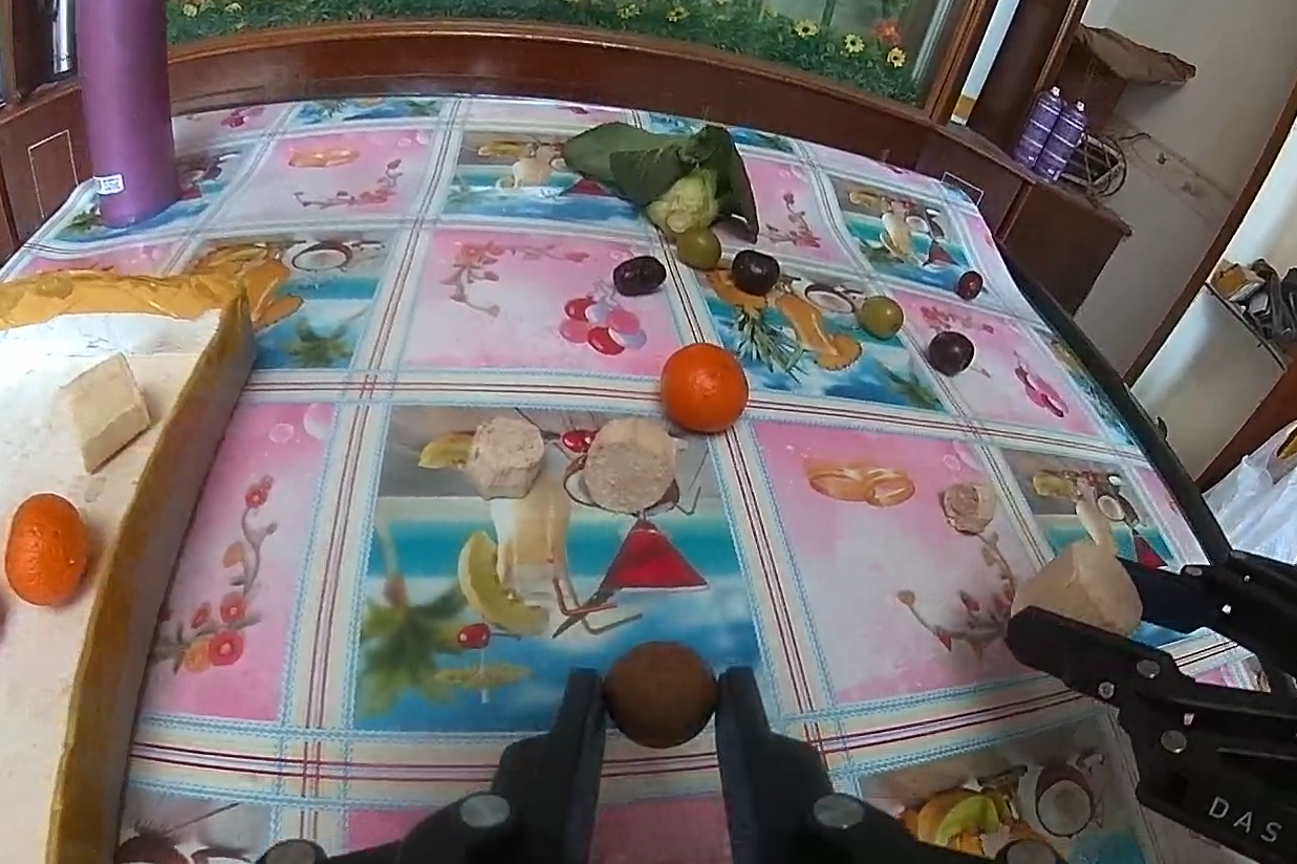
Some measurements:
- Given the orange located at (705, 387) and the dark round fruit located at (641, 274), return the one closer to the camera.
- The orange, it seems.
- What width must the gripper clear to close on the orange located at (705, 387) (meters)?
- That'd be about 0.033 meters.
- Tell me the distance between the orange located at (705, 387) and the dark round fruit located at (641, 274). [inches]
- Estimated: 3.9 inches.
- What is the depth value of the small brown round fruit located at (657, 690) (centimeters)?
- I'd say 11.2 centimeters.
